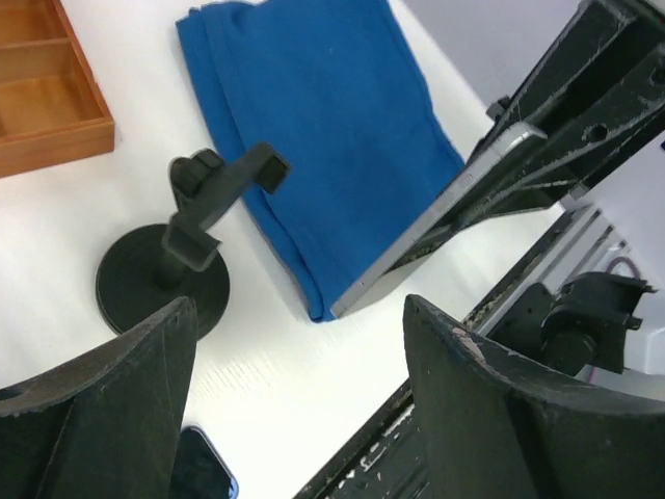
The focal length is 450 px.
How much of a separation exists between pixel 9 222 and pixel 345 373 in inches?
12.68

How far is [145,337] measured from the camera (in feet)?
0.338

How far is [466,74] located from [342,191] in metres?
0.386

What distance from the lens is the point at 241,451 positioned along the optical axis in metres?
0.370

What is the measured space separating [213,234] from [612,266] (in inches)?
22.73

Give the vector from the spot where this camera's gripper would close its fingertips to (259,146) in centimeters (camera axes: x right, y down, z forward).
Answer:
(-2.8, -7.3, 8.5)

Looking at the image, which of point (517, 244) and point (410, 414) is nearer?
point (410, 414)

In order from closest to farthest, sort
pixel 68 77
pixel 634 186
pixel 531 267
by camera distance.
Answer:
pixel 68 77 → pixel 531 267 → pixel 634 186

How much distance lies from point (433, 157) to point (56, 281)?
0.427 metres

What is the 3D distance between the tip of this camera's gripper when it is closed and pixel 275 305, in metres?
0.284

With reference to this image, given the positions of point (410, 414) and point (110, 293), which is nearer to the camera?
point (110, 293)

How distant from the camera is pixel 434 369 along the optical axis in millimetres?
114

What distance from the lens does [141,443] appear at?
94 mm

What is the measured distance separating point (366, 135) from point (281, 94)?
0.109 m

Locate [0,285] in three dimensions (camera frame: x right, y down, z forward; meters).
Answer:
(-0.259, 0.028, 0.333)

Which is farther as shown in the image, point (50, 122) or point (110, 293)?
point (50, 122)

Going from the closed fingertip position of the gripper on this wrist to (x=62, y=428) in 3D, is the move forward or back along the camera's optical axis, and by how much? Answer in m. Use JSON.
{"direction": "back", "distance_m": 0.085}

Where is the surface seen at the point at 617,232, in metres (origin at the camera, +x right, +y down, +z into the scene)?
(0.433, -0.026, 0.705)

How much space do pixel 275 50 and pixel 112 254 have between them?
272 mm

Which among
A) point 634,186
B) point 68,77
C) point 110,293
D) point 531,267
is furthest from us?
point 634,186

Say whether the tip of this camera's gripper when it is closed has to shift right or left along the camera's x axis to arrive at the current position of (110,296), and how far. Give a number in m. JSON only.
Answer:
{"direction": "left", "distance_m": 0.169}

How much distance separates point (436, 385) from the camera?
112 mm

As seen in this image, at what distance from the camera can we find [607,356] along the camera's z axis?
412mm

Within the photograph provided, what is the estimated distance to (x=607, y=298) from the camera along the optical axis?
1.375ft

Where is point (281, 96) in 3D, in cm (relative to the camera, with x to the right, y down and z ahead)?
(-5.5, -16.1, 46.9)

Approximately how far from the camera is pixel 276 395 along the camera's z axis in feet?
1.311

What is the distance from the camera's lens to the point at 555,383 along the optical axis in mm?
82
